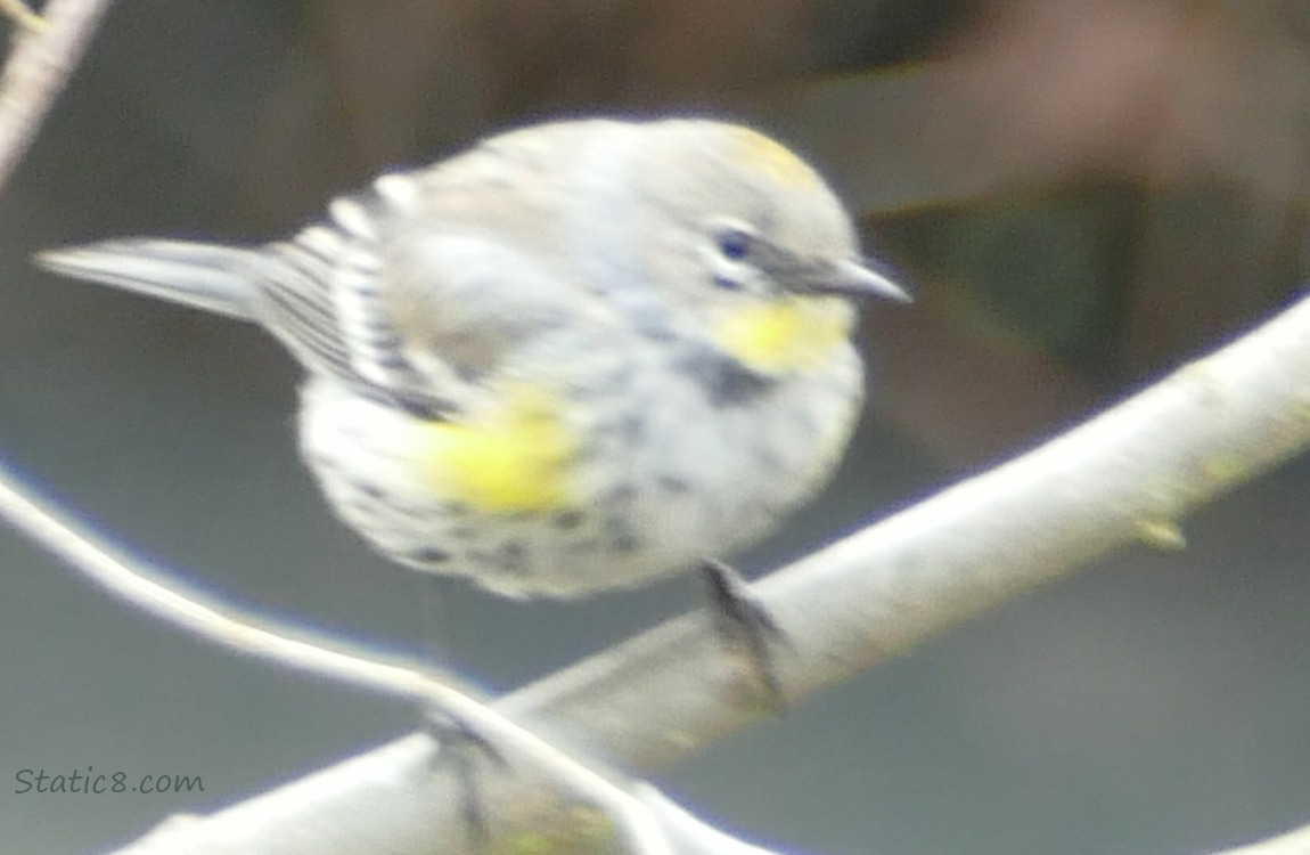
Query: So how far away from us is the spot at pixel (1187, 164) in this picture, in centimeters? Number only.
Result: 27.7
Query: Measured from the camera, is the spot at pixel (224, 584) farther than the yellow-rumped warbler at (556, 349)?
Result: yes
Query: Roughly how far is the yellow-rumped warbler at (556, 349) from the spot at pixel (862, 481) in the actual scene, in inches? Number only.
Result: 2.3
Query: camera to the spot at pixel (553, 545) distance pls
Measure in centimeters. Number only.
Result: 27.1
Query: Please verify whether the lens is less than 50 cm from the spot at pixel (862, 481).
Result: yes
